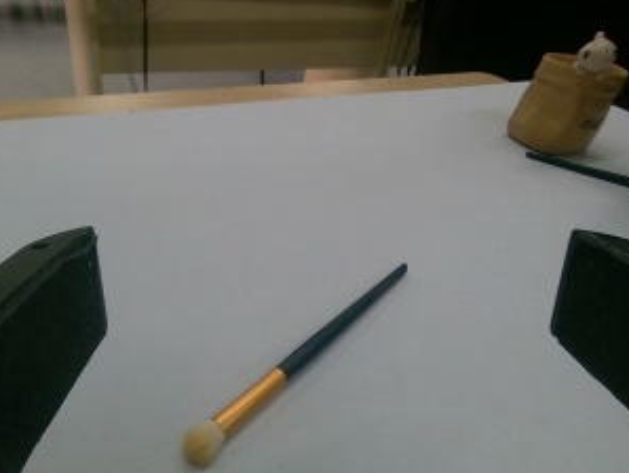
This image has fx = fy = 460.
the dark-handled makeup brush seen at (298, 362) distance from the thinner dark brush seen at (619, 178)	36.6 centimeters
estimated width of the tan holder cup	7.3 centimeters
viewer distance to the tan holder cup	40.4 centimeters
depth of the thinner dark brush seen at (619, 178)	39.3 centimeters
